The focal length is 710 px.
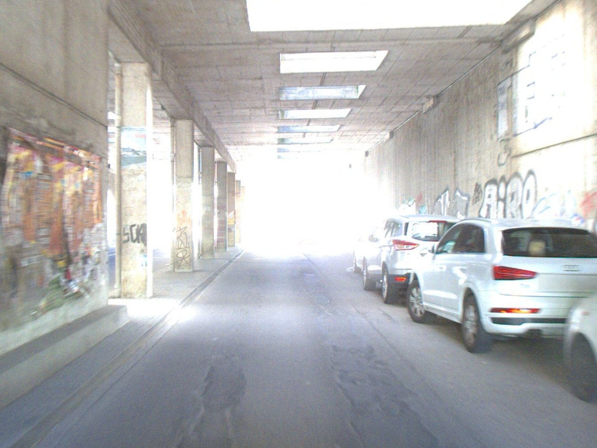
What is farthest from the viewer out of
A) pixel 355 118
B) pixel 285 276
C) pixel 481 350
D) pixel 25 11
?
pixel 355 118

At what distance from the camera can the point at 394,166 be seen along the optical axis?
2902cm

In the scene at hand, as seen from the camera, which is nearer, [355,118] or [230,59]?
[230,59]

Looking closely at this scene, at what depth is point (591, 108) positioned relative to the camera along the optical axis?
11118mm

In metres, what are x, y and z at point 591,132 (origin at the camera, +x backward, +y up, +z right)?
(-11.18, 1.34, 4.50)

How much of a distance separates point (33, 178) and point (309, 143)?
86.0 feet

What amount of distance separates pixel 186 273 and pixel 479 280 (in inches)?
487

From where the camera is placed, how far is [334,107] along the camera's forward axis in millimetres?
22248

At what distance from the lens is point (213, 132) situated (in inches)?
1047

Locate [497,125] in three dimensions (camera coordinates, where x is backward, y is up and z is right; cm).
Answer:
(-1569, 204, 431)

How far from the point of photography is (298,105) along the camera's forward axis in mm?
21845

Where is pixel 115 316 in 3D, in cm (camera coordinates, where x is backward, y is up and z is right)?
(-890, -110, -230)

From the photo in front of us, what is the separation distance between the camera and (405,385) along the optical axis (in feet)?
22.6

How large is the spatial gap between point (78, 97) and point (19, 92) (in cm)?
202

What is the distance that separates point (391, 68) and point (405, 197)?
10117 mm

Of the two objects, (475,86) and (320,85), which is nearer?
(475,86)

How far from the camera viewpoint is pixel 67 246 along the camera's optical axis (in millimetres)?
7711

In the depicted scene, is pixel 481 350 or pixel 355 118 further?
pixel 355 118

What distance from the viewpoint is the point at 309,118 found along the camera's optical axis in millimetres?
24902

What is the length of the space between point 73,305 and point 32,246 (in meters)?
1.60

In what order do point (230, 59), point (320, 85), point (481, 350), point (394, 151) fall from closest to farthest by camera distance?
1. point (481, 350)
2. point (230, 59)
3. point (320, 85)
4. point (394, 151)

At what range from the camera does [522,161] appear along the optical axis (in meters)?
14.1

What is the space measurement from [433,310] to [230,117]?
48.8 feet
